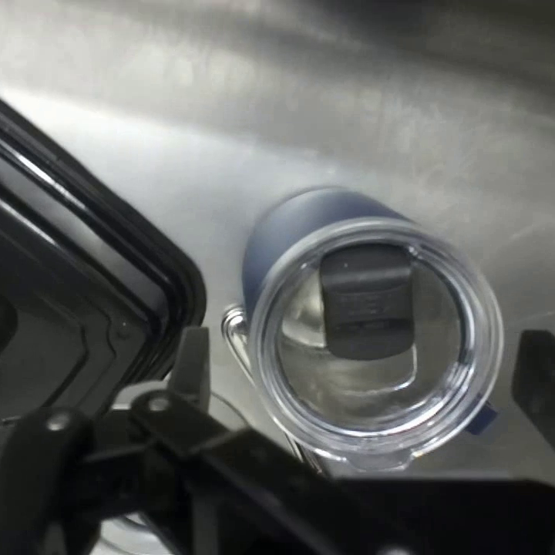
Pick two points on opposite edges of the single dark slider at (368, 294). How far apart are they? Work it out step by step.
True span ≈ 4.3 cm
Opposite edges: (364, 243), (374, 360)
Span in the image = √((374 - 364)² + (360 - 243)²) = 117 px
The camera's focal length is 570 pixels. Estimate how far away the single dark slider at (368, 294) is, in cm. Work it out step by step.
Depth = focal length · true span / span in the image = 570 · 4.3 / 117 = 20.9 cm
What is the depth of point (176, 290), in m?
0.282
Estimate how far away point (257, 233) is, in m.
0.282
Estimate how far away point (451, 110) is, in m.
0.279
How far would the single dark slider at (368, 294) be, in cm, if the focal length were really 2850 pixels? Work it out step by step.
Depth = focal length · true span / span in the image = 2850 · 4.3 / 117 = 104.7 cm
